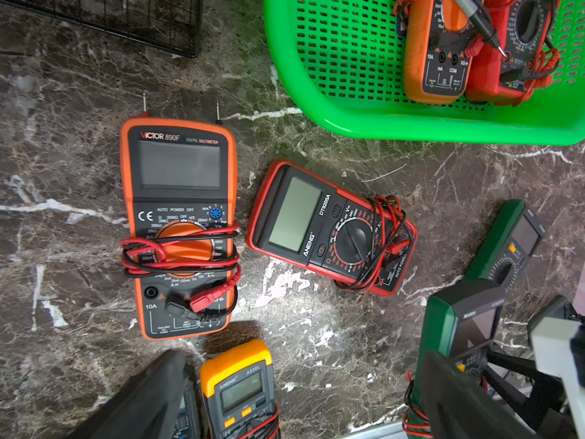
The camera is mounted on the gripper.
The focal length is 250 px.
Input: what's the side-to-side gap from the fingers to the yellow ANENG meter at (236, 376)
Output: 6.2 centimeters to the left
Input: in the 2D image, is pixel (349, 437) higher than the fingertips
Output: no
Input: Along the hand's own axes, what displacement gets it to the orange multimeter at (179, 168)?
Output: 9.2 centimeters to the left; 3.7 centimeters up; 12.3 centimeters forward
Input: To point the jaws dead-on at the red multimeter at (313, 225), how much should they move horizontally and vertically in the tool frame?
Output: 1.1 centimeters to the right; 2.5 centimeters down
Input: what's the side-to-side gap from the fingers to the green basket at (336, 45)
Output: 3.3 centimeters to the right
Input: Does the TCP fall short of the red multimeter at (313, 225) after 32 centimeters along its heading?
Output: no
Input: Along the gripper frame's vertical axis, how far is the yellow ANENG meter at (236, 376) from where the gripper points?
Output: 14.1 centimeters down
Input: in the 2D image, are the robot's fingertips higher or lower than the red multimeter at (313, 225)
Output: lower
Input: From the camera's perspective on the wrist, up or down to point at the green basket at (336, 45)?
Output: up
